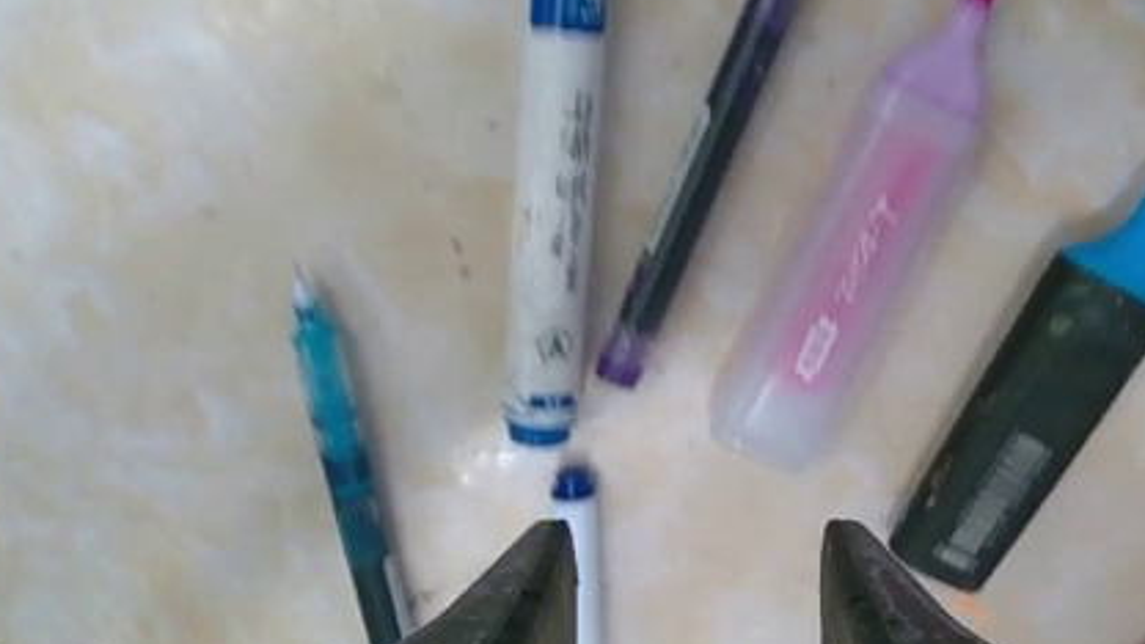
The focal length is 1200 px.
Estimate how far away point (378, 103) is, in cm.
22.7
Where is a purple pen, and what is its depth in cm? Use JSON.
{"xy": [711, 141], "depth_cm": 22.6}
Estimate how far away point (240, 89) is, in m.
0.225
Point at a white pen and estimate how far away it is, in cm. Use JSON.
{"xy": [573, 483], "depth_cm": 25.1}
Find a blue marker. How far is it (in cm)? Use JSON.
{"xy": [323, 367], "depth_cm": 23.6}
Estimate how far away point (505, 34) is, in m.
0.225
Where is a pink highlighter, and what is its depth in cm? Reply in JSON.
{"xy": [906, 161], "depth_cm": 22.4}
